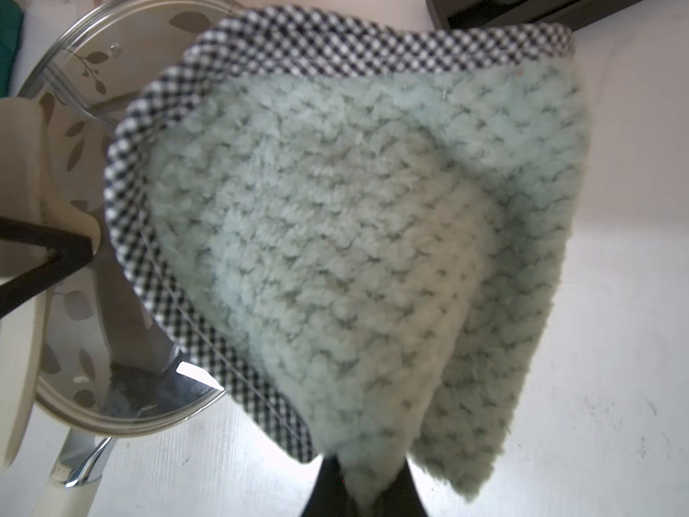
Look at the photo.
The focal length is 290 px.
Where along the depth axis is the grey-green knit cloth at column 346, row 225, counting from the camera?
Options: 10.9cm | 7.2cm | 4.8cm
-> 7.2cm
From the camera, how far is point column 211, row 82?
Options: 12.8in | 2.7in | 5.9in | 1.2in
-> 2.7in
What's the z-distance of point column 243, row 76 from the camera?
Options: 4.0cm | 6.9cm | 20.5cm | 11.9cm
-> 6.9cm
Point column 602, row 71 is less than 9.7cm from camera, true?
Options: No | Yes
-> No
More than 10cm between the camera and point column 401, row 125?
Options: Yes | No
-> No
